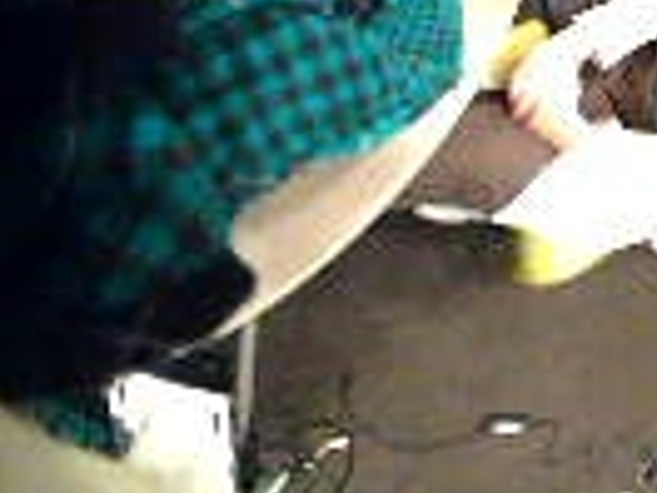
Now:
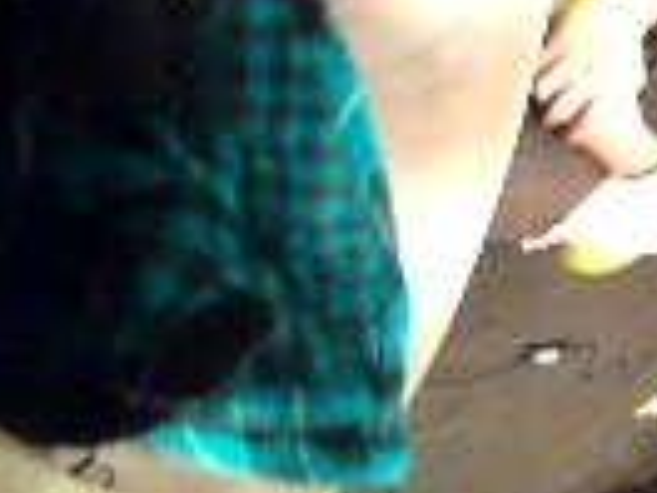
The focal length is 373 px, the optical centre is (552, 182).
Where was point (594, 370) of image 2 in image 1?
[558, 453]
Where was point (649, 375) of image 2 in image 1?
[617, 466]
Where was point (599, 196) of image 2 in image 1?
[552, 170]
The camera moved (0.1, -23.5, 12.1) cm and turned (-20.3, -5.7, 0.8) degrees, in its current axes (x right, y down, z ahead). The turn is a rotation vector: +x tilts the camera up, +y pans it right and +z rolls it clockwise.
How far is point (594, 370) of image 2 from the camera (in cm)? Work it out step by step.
In image 1: (558, 453)
Lens distortion: too large to triangulate
Estimated depth ≈ 151.6 cm
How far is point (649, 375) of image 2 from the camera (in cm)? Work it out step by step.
In image 1: (617, 466)
Lens distortion: too large to triangulate
Estimated depth ≈ 175.9 cm
